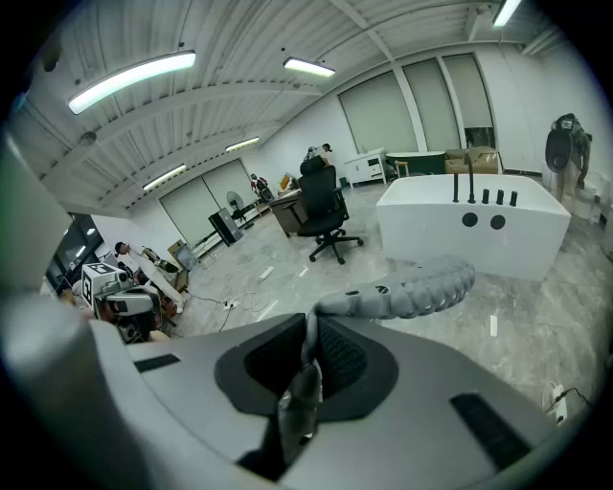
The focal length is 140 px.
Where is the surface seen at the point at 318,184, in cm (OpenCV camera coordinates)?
(9.8, -72.9, 171.5)

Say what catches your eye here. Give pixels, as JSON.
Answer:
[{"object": "grey bumpy rubber bath mat", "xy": [421, 290]}]

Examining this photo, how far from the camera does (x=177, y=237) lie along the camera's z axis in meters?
3.965

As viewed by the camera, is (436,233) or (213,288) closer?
(436,233)

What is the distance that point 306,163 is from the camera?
1716 millimetres

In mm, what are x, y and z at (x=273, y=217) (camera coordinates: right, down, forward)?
(-1182, -819, 4527)

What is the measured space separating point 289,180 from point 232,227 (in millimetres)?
2681

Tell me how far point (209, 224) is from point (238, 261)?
10.104 ft

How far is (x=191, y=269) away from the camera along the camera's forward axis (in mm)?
3843

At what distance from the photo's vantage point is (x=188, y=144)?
2.425 metres

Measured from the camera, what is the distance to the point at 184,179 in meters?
3.825

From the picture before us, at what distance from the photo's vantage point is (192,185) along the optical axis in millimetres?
4117

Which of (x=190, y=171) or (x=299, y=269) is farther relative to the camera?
(x=190, y=171)

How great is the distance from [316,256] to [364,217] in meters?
1.029

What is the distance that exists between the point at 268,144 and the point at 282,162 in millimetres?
940

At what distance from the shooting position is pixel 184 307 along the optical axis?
2.049m

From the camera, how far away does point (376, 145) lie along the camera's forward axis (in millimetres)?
3104
